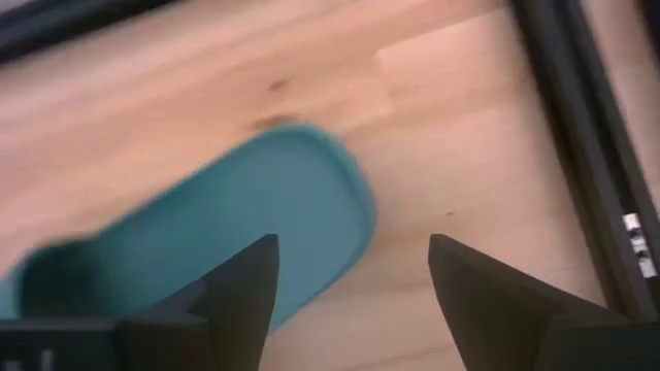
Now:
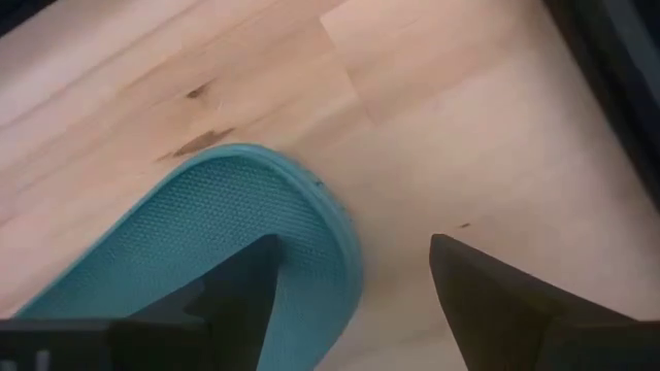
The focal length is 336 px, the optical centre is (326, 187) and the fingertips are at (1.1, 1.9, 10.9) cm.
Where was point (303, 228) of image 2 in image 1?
[337, 196]
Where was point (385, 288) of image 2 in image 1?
[384, 251]
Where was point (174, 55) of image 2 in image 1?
[266, 54]
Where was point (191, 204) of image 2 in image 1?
[260, 164]
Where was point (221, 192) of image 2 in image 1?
[284, 159]
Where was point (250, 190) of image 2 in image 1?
[305, 161]
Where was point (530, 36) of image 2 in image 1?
[517, 91]
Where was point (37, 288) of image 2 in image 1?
[121, 211]
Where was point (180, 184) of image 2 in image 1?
[254, 149]
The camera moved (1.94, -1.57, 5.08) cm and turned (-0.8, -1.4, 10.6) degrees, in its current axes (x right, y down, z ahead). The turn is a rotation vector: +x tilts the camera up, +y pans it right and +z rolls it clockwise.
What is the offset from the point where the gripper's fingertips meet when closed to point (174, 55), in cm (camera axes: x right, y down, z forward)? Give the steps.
In image 1: (266, 54)
Lens distortion: small
Corrected for the turn = (266, 54) rotated by (0.8, 1.4, -10.6) degrees = (250, 62)
Shift in x = 250 - 174 = 76 px
Pixels from centre = 250 - 326 = -76 px
Depth = (focal length * move right - pixels from centre * move ahead) / shift = (336 * 1.94 - (-76) * 5.08) / 76 = (651.84 - (-386.08)) / 76 = 1037.92 / 76 = 13.7 cm
Right of the camera ~ -6.3 cm
Down from the camera ~ -5.5 cm
Offset = (right, down, depth) - fingertips = (-6.3, -5.5, 13.7) - (1.1, 1.9, 10.9) = (-7.4, -7.4, 2.8) cm
Would the fingertips close on that exact spot? no
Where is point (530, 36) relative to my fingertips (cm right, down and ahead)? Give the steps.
In image 1: (517, 91)
Lens distortion: small
Corrected for the turn = (517, 91) rotated by (0.8, 1.4, -10.6) degrees = (507, 50)
Shift in x = 507 - 530 = -23 px
Pixels from centre = 507 - 326 = 181 px
Depth = (focal length * move right - pixels from centre * move ahead) / shift = (336 * 1.94 - 181 * 5.08) / (-23) = (651.84 - 919.48) / (-23) = -267.64 / (-23) = 11.6 cm
Right of the camera ~ 7.2 cm
Down from the camera ~ -5.3 cm
Offset = (right, down, depth) - fingertips = (7.2, -5.3, 11.6) - (1.1, 1.9, 10.9) = (6.1, -7.2, 0.7) cm
Would the fingertips close on that exact spot? no
